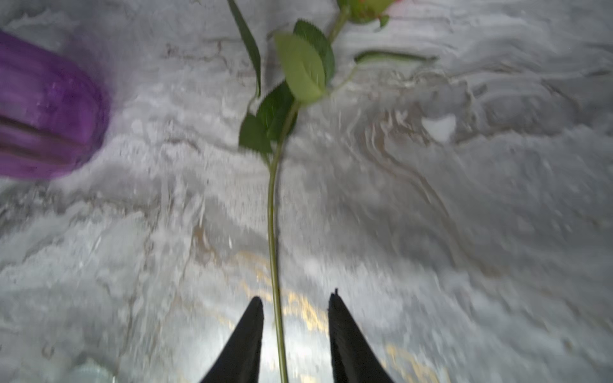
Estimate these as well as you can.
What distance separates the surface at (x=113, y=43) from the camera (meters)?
0.214 m.
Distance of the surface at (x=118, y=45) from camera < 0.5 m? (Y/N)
Y.
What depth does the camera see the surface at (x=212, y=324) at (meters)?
0.167 m.
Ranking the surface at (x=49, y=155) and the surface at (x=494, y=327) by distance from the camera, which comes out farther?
The surface at (x=49, y=155).
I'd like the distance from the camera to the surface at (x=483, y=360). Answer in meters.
0.130 m.
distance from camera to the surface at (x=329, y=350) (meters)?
0.148 m.
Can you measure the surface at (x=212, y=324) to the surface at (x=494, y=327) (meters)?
0.190 m.
